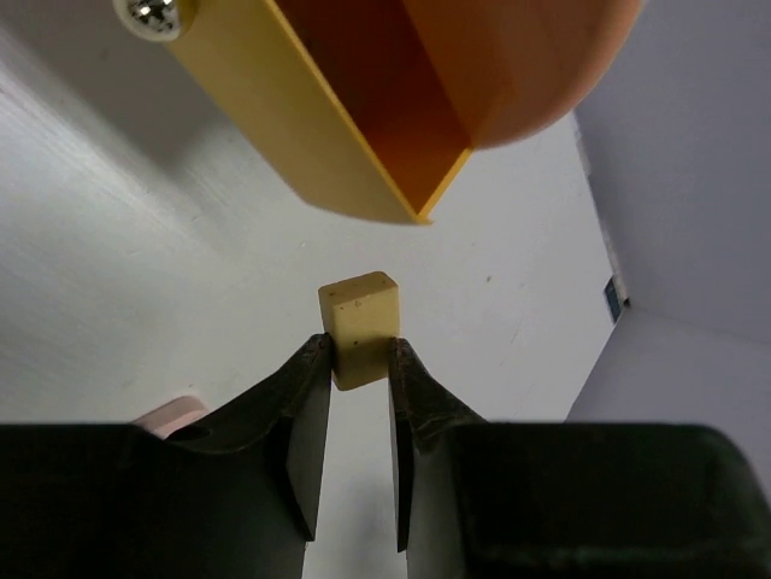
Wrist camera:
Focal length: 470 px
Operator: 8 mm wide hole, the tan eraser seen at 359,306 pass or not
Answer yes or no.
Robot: No
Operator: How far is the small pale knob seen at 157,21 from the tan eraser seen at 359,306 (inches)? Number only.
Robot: 4.1
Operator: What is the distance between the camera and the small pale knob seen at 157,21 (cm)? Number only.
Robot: 13.9
